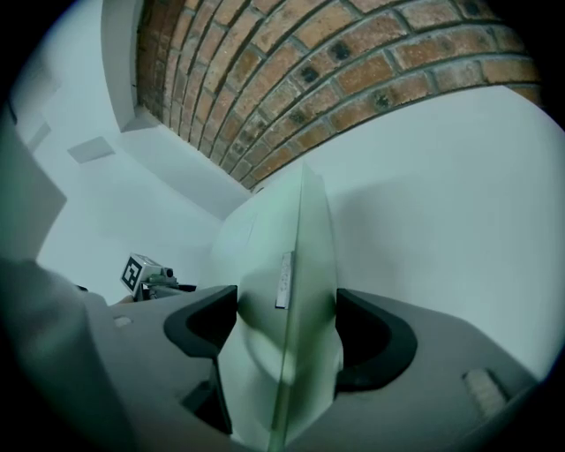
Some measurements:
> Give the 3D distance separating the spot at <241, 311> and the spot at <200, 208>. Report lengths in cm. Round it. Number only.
59
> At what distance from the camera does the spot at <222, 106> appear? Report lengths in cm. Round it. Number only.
28
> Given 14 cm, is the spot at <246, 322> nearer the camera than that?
yes
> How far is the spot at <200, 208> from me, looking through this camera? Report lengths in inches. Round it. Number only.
21
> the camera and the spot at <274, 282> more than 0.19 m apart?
no
